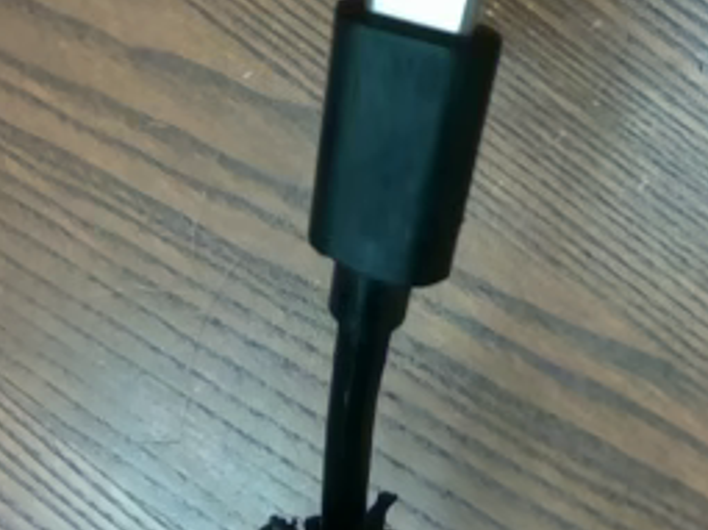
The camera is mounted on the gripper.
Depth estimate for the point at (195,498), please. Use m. 0.249 m
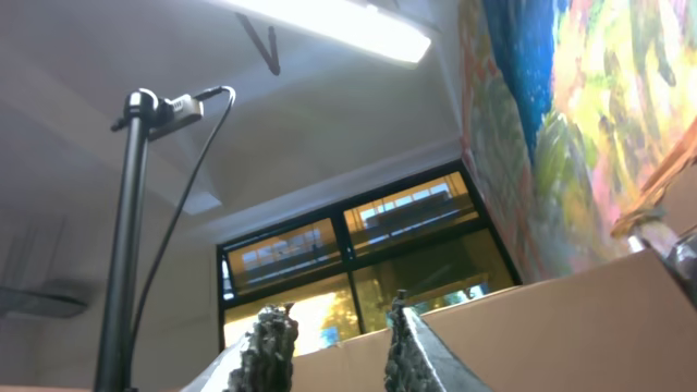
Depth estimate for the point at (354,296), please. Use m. 3.049 m
